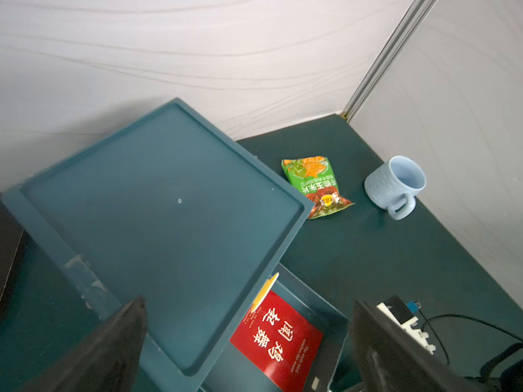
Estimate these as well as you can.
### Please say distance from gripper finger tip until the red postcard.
~31.1 centimetres.

